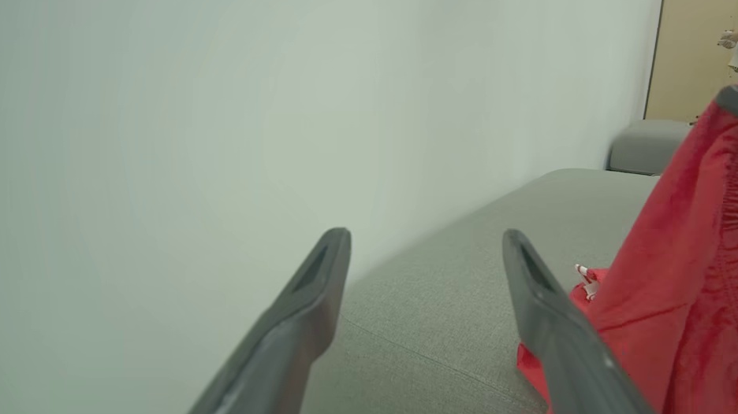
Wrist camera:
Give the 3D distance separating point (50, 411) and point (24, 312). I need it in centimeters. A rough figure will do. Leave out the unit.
11

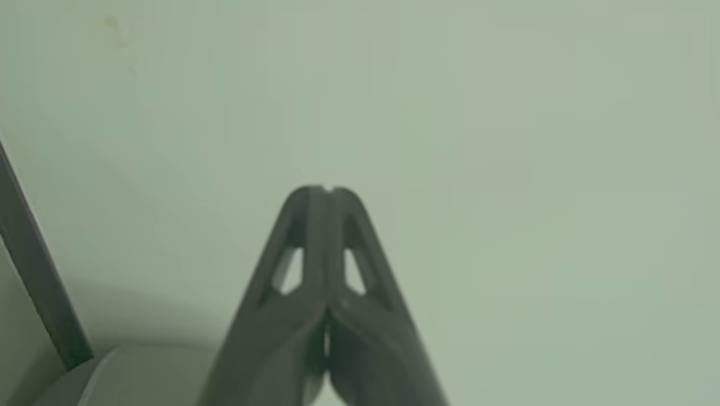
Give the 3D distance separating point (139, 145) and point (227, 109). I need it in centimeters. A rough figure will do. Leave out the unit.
10

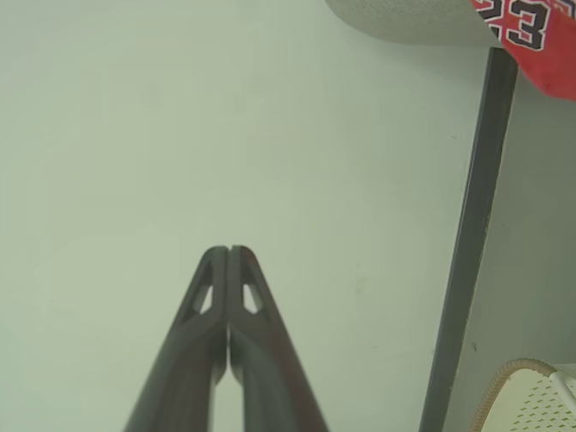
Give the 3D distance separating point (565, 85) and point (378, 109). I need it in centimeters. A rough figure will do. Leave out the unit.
41

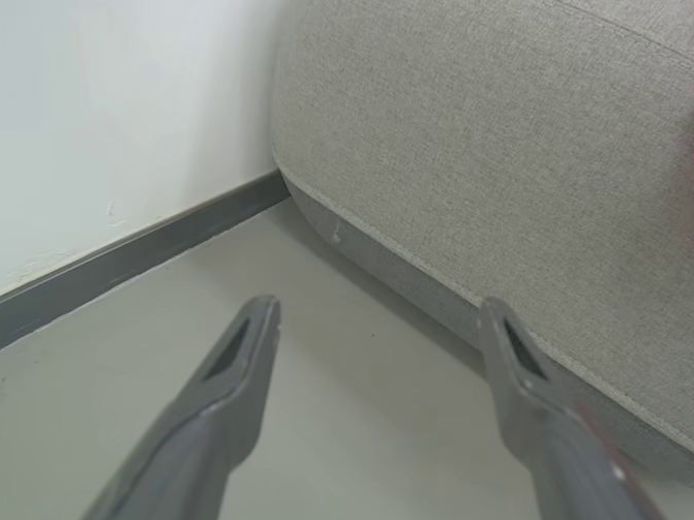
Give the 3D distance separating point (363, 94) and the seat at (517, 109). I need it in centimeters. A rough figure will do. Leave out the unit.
12

